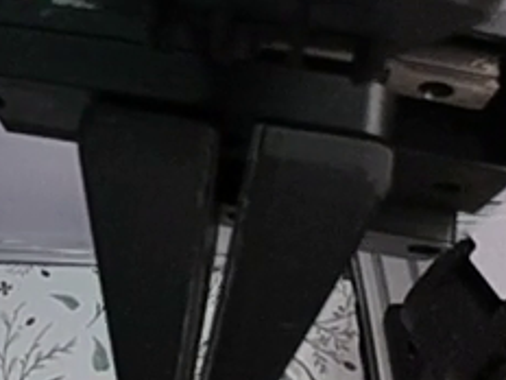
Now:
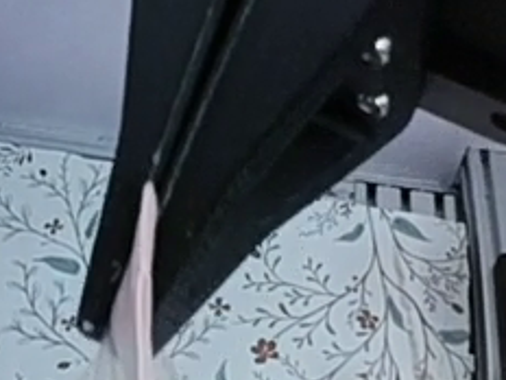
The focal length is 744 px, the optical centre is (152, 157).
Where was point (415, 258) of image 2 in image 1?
hidden
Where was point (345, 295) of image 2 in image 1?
hidden
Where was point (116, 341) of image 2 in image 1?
moved
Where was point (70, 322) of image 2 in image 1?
out of view
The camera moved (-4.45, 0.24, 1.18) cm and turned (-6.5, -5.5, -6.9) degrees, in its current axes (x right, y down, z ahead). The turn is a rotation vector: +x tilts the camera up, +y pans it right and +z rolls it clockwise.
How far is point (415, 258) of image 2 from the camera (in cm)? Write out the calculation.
Same point in image 1: hidden, so can't triangulate
Estimated depth ≈ 52.8 cm
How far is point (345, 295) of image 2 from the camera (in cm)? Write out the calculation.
Same point in image 1: hidden, so can't triangulate
Estimated depth ≈ 50.6 cm
